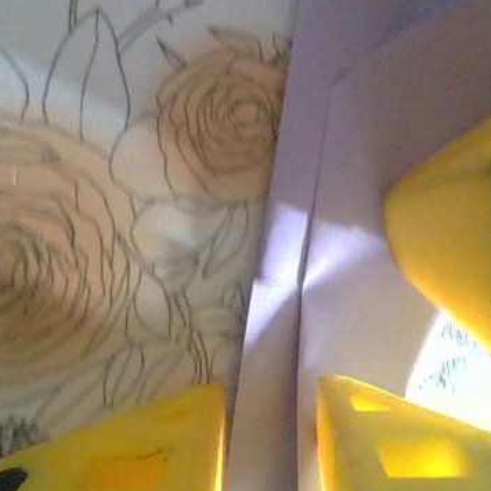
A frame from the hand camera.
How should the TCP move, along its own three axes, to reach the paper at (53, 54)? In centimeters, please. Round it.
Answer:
3 centimeters left, 6 centimeters up, 1 centimeter forward
